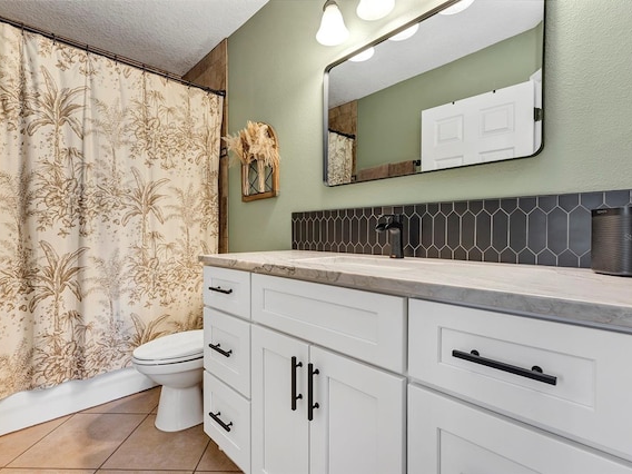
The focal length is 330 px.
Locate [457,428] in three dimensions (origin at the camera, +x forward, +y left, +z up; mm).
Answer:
(640, -271, -367)

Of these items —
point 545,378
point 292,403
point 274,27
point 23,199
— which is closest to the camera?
point 545,378

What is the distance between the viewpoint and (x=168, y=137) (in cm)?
215

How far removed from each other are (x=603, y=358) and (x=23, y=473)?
2015mm

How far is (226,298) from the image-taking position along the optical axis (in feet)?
4.22

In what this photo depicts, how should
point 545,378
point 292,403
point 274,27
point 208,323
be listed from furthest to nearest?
point 274,27
point 208,323
point 292,403
point 545,378

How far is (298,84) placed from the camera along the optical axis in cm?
184

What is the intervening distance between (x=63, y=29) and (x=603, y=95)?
302cm

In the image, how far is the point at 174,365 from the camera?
1563 millimetres

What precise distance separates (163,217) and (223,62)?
4.12ft

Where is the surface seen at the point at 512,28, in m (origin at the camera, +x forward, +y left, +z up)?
(1.07, -0.62, 0.66)

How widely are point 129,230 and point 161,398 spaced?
0.99m

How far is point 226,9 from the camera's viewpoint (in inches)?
82.2

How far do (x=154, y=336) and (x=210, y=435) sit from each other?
940 millimetres

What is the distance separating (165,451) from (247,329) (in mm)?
856

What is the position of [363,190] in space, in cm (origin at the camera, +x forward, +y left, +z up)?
(152, -22, 21)

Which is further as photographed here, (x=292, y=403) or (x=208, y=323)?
(x=208, y=323)

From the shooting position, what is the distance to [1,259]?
5.15 ft

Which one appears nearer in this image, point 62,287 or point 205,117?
point 62,287

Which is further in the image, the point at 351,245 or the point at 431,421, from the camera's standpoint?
the point at 351,245

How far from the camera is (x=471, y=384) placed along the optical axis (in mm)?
622

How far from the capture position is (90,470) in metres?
1.37

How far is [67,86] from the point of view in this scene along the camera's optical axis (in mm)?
1761
